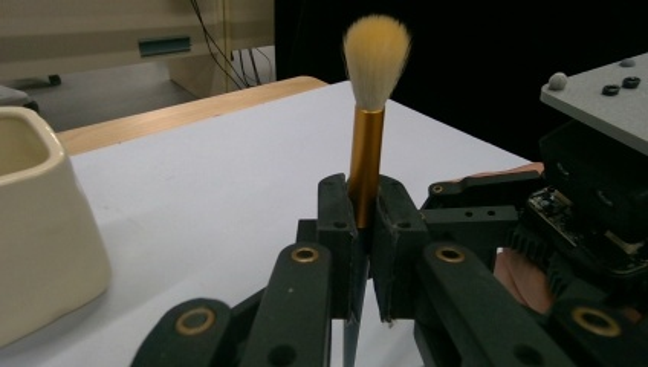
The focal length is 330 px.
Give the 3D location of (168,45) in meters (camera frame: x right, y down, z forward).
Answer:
(-0.641, -0.571, 1.359)

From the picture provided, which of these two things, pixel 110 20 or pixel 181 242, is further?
pixel 110 20

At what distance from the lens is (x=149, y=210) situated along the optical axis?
29.3cm

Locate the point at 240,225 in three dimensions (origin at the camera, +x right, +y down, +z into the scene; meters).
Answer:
(-0.074, 0.037, 0.293)

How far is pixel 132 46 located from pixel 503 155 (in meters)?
1.363

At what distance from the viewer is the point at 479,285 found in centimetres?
6.1

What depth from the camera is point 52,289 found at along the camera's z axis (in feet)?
0.626

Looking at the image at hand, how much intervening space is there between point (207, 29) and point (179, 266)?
1448 millimetres

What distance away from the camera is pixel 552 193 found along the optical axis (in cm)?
15.6

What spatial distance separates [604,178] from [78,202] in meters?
0.243

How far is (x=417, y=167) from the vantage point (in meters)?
0.406

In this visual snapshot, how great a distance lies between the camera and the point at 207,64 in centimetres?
165.0

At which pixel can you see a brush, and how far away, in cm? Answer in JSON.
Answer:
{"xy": [364, 153], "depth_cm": 8.8}

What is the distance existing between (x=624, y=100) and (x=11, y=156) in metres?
0.315

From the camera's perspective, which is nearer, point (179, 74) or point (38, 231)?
point (38, 231)

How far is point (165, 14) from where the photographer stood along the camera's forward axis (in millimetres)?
1283

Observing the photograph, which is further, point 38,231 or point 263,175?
point 263,175

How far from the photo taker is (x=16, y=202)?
0.153m
